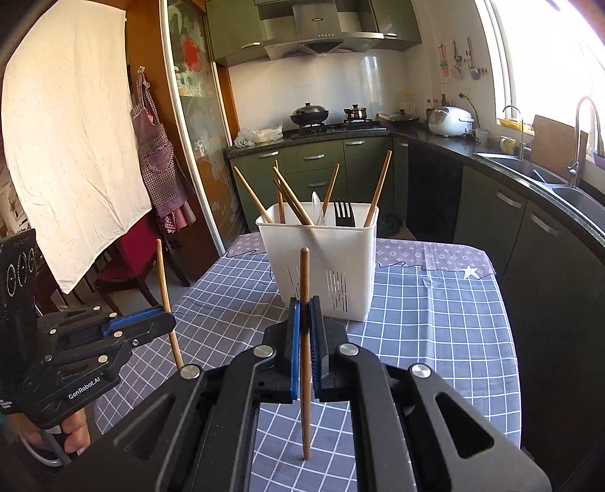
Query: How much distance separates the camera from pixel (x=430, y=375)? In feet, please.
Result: 0.2
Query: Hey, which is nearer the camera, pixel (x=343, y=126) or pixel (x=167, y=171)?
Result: pixel (x=167, y=171)
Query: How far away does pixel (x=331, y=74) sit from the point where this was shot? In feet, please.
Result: 5.5
